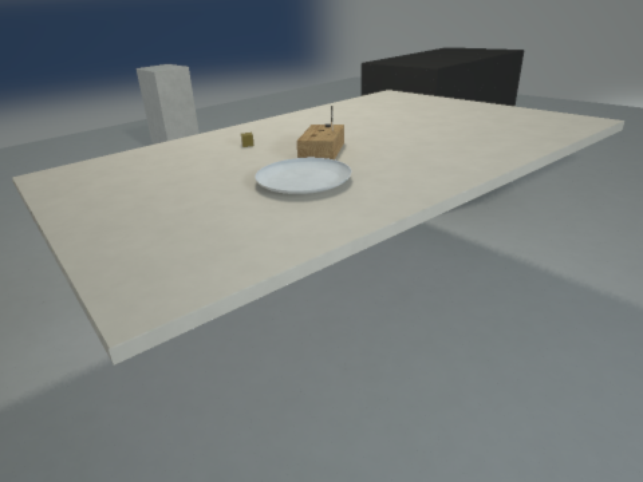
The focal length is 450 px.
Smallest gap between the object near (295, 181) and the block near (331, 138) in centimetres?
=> 3.3
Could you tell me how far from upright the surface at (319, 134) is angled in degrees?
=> 89
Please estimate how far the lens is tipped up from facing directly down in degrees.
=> 62
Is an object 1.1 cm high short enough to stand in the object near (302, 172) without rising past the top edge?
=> yes
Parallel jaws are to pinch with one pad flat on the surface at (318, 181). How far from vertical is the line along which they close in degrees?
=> 5
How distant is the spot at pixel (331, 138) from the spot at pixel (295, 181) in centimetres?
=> 19.8
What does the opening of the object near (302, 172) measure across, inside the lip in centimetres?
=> 22.8
